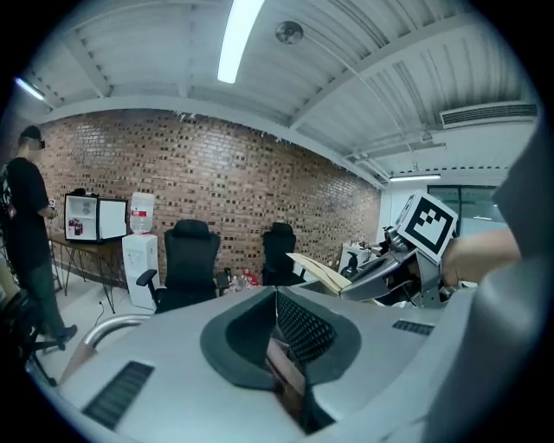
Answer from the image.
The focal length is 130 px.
the spot at (169, 158) → the spot at (182, 152) length (centimeters): 22
the spot at (281, 186) → the spot at (388, 209) length (centimeters): 422
the spot at (382, 185) → the spot at (212, 151) length (centimeters): 526
camera-to-spot at (273, 170) distance (centimeters): 227
the spot at (388, 209) distance from viewpoint (centimeters): 395
